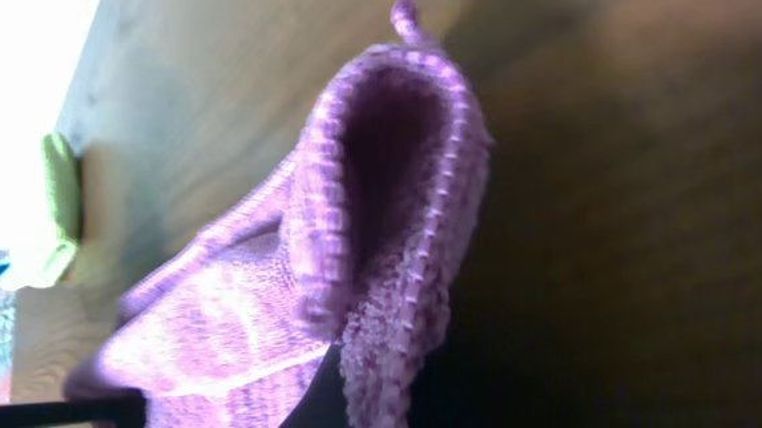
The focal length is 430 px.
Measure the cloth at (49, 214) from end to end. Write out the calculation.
Actual span ≈ 14.7 cm
Opposite edges: (32, 286), (67, 146)
Apparent span = √((67 − 32)² + (286 − 146)²) = 144 px
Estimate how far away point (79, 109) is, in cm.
45.0
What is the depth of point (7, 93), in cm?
57.3
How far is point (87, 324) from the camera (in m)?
0.34
